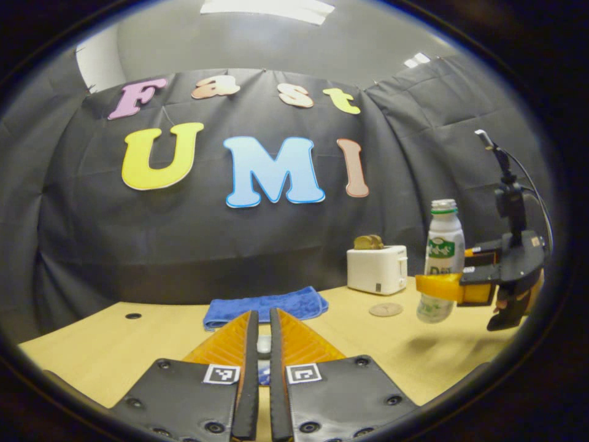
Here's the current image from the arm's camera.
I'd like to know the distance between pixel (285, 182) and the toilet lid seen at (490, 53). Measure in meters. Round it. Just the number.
No toilet lid in this image.

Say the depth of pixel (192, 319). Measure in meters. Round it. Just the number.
0.44

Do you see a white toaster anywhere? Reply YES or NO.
YES.

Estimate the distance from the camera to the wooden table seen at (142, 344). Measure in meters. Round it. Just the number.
0.25

